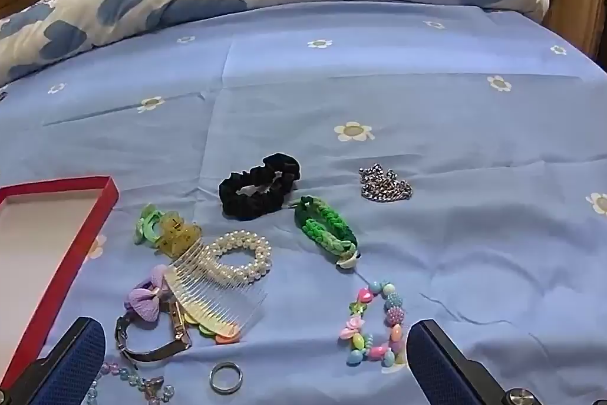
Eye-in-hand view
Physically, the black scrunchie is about 3.4 inches in length.
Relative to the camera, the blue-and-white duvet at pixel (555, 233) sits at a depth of 10.3 inches.
